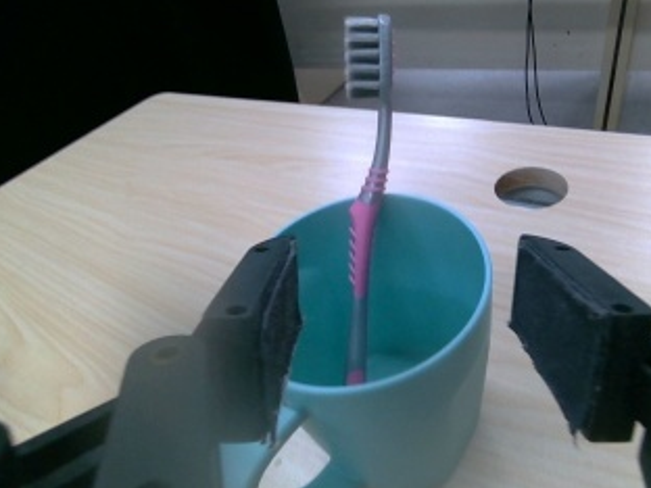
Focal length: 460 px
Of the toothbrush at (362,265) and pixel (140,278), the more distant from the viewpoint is pixel (140,278).
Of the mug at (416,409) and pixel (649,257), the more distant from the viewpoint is pixel (649,257).
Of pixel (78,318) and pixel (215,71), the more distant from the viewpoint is pixel (215,71).
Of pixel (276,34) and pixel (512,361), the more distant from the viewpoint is pixel (276,34).
